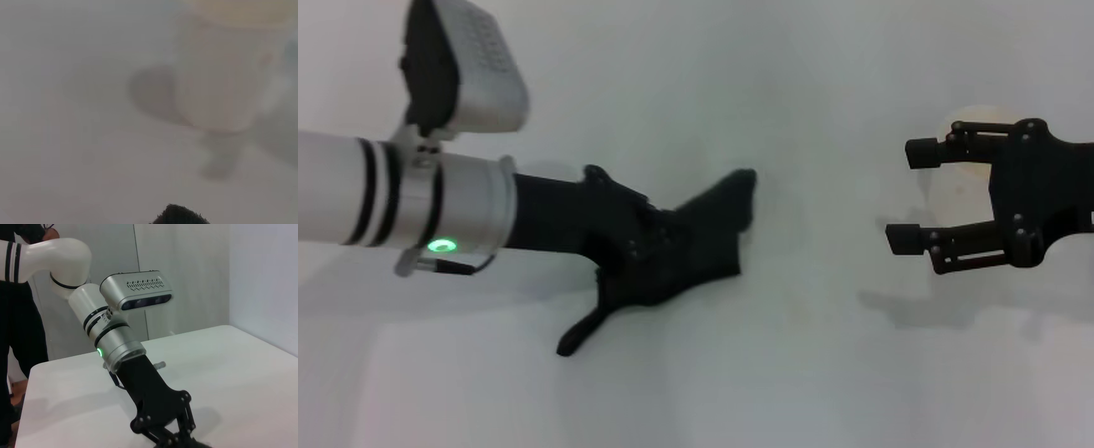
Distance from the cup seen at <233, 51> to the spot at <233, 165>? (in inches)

2.7

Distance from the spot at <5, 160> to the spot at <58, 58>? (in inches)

4.4

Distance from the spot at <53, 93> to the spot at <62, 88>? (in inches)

0.3

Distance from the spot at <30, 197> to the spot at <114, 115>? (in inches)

3.5

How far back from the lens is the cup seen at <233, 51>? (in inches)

12.6

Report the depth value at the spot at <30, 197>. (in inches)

11.6

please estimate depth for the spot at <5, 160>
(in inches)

12.4

